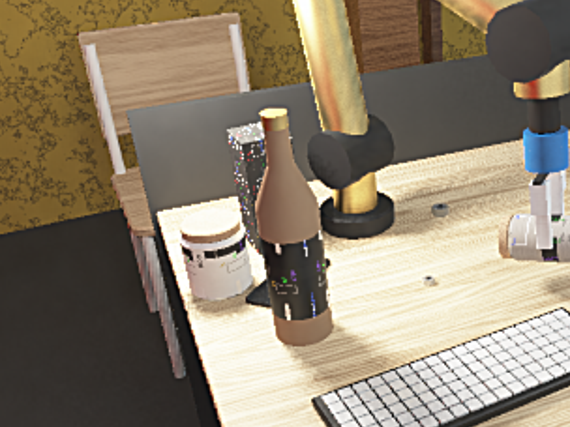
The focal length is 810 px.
- measured depth of the jar located at 216,253 (inches): 45.2
- farther of point 149,188 and point 514,223: point 149,188
- point 374,330 distance to camera (inches): 41.8
- point 355,150 distance from lens (inches): 48.8
- point 250,165 range from camera (inches): 48.3
